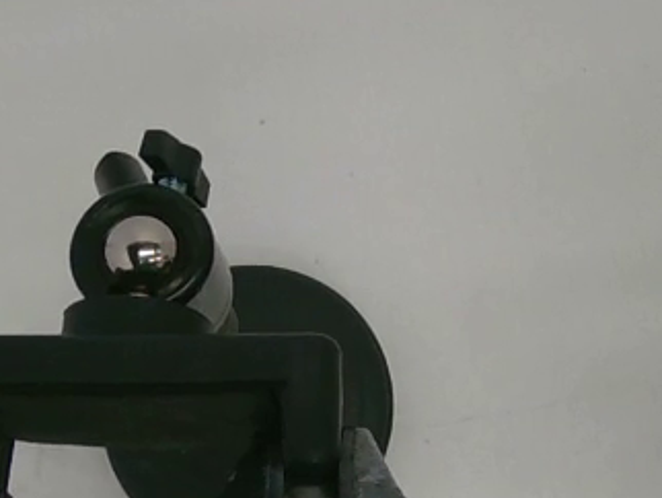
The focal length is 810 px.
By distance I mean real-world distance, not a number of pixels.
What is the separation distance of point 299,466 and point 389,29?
0.285 meters

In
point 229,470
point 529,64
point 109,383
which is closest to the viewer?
point 109,383

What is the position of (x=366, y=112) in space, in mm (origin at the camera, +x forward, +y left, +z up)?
(361, -16, 58)

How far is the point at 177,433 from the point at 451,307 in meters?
0.201

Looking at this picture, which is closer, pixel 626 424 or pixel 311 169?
pixel 626 424

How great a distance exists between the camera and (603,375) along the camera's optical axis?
31.5 centimetres

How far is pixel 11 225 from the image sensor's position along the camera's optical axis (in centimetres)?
34.9

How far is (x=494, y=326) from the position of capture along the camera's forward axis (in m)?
0.324

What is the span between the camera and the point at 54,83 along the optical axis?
0.373 metres

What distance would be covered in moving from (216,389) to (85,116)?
0.265 meters

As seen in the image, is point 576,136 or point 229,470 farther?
point 576,136

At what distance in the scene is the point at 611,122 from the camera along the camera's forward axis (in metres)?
0.355

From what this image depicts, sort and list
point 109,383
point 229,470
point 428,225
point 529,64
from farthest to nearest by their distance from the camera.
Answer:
point 529,64 → point 428,225 → point 229,470 → point 109,383

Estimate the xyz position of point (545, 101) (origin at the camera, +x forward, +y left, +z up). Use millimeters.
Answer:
(359, -93, 63)

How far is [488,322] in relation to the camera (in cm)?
32.5

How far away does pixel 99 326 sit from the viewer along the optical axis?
0.145 meters

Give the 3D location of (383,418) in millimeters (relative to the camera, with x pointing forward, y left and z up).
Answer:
(302, -20, -64)

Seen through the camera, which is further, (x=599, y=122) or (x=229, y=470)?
(x=599, y=122)

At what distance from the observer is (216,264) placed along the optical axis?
158 millimetres

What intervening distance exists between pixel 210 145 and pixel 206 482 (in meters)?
0.146

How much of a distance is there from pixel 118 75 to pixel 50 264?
0.303 ft

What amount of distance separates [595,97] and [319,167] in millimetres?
123

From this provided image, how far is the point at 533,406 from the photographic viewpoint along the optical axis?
1.024 ft
